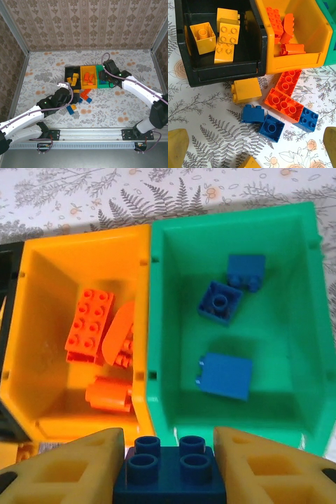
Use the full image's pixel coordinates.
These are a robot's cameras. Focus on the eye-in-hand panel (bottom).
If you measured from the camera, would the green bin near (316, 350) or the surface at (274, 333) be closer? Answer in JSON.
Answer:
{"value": "green bin near (316, 350)"}
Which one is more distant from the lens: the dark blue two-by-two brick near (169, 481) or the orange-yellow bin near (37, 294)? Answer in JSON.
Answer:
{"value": "orange-yellow bin"}
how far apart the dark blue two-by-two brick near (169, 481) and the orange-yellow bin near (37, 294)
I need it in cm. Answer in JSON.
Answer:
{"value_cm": 22.4}
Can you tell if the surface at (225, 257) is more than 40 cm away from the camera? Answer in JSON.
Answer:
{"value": false}
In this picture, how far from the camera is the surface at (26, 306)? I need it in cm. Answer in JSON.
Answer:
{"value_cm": 23.3}
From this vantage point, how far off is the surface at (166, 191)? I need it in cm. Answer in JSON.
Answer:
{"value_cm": 31.8}
